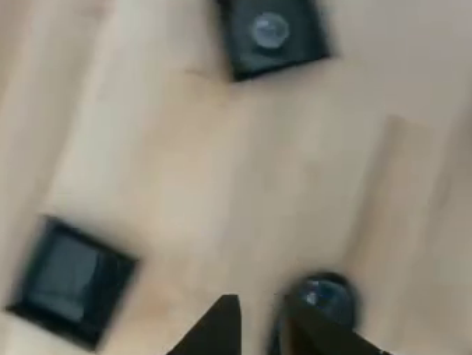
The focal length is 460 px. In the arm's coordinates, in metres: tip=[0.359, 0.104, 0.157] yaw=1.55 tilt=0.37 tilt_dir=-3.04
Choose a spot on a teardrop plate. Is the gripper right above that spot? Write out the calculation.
Teardrop plate: pixel (320, 292)
Where the gripper would land: (257, 274)
Error right in the picture ≈ 0.038 m
Error up in the picture ≈ -0.010 m
Picture right, in the arm's axes = (cos(yaw), sin(yaw)) = (cos(1.55), sin(1.55)) = (0.021, 1.000)
Picture up, in the arm's axes = (-sin(yaw), cos(yaw)) = (-1.000, 0.021)
Move = error right · picture right + error up · picture up = 0.038 · (0.021, 1.000) + (-0.010) · (-1.000, 0.021) = (0.011, 0.038) m
New position = tip + move = (0.359, 0.104) + (0.011, 0.038) = (0.370, 0.142) m
Distance to move = √(0.011² + 0.038²) = 0.040 m
Lined up (within 0.02 m)? 0.040 ≥ 0.02, so no
